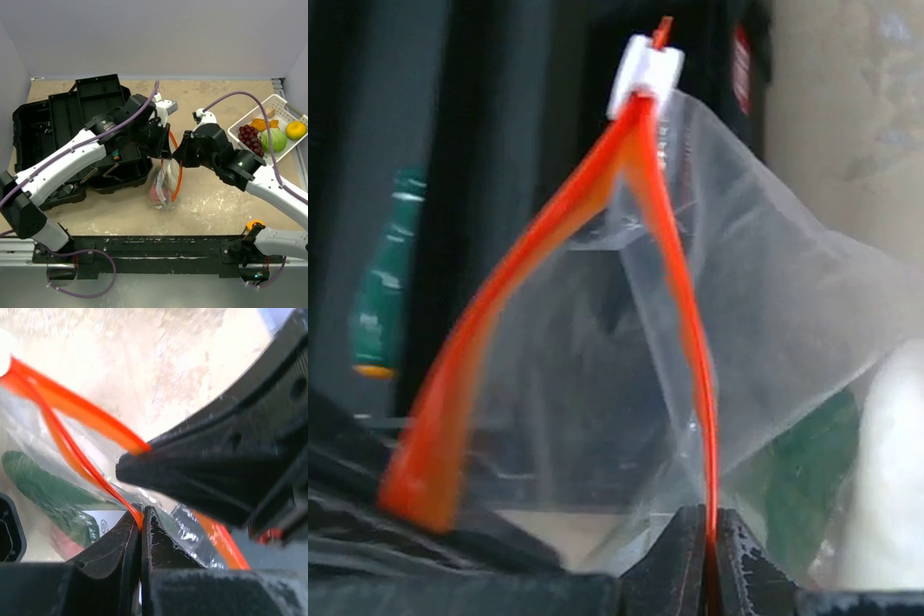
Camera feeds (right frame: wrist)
the green-handled screwdriver at 382,290 camera range (m):
0.29
nearer item, the spot at 442,166 vs the spot at 485,562:
spot at 485,562
sensor-to-spot at 516,128 distance (m):
0.31
the spot at 365,405 observed depth (m):
0.30
camera-to-spot at 741,83 distance (m):
0.36
measured depth of the spot at 354,427 (m):
0.12
the spot at 442,171 depth value (m):
0.31
3D distance between the spot at 354,427 and the spot at 485,562 (m):
0.03
